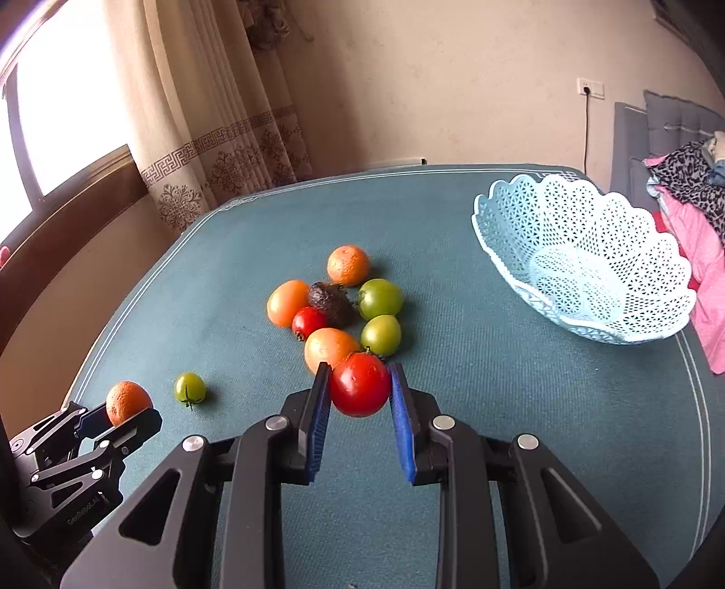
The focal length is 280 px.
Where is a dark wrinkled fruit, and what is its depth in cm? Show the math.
Position in the image: (328, 299)
Edge pixels: (312, 284), (353, 320)
Apparent size = sqrt((353 - 312)^2 + (320 - 284)^2) = 55 px
Physical size: about 4.3 cm
Distance = focal length * physical size / apparent size = 280 * 4.3 / 55 = 21.9 cm
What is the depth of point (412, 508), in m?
0.123
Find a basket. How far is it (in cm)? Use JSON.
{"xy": [587, 258], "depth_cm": 21.0}
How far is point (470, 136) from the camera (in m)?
1.118
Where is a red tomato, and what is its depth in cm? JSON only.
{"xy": [361, 383], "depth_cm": 10.5}
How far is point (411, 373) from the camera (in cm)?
18.8
